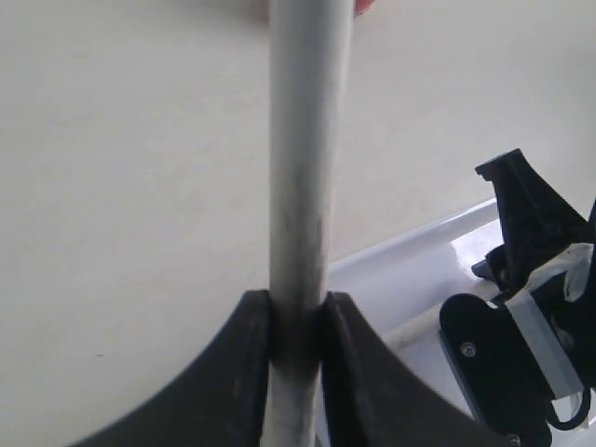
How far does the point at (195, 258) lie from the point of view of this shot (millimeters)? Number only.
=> 316
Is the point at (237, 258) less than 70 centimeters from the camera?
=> Yes.
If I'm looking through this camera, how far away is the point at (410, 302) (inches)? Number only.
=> 13
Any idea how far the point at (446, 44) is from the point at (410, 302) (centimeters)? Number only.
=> 30
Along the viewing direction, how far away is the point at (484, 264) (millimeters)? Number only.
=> 367
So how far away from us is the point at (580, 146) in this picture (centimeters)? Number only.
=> 48
